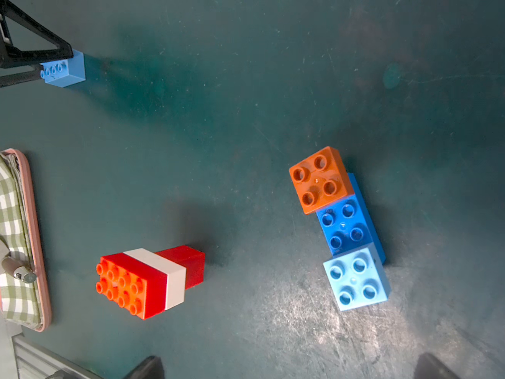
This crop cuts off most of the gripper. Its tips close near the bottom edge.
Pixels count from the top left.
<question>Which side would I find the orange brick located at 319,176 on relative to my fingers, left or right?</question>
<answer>Right</answer>
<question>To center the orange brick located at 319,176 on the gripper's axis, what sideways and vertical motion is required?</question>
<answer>Right: 2.5 cm, up: 4.0 cm</answer>
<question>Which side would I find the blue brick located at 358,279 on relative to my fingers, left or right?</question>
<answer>Right</answer>
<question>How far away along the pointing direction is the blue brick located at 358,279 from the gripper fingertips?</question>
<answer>7.0 cm</answer>
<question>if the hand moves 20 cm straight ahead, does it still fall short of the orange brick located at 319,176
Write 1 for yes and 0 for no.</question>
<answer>0</answer>
